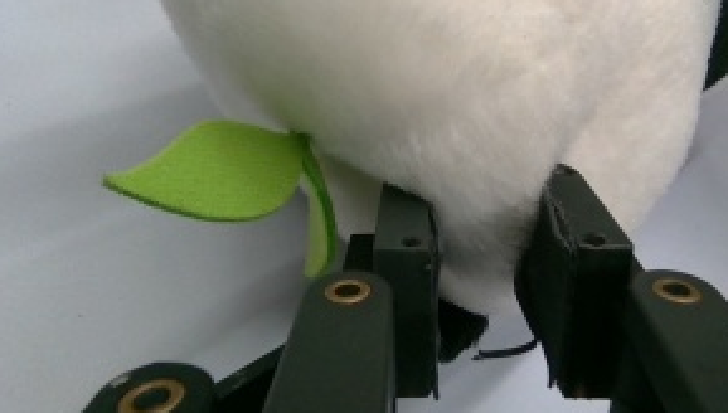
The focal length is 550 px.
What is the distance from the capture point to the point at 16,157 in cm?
13.9

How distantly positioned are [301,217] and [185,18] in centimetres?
7.5

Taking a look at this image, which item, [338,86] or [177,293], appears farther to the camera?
[177,293]

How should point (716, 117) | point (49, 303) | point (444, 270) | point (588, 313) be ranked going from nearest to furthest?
point (588, 313) → point (444, 270) → point (49, 303) → point (716, 117)

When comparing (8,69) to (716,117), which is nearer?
(8,69)

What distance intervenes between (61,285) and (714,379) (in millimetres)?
128

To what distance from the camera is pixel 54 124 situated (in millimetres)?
145

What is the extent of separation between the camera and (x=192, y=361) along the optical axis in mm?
132

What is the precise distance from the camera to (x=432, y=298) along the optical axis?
0.08 m

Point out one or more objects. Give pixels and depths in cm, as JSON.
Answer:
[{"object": "green felt leaf", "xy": [215, 169], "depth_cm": 8.4}]

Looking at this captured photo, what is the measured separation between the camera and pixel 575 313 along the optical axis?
0.07m

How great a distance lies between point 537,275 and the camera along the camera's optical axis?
0.09 m

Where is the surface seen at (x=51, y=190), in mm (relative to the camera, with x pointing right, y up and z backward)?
(-73, 4, -138)

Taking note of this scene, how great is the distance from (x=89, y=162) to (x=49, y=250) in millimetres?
24

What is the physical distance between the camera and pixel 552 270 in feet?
0.26

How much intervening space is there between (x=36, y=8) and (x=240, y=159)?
10.9 cm

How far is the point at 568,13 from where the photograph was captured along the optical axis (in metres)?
0.09

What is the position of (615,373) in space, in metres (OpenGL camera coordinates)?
(0.036, -0.024, -0.075)
